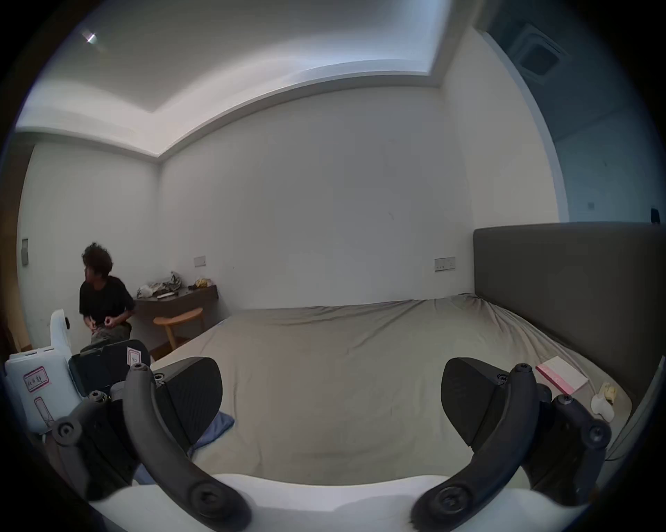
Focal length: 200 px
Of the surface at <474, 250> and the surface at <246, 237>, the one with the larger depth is the surface at <246, 237>.
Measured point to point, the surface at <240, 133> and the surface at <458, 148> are 1.95 m apart.
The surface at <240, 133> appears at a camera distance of 1.47 m.
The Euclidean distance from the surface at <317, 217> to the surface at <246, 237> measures 0.65 m.
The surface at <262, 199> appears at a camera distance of 1.51 m.
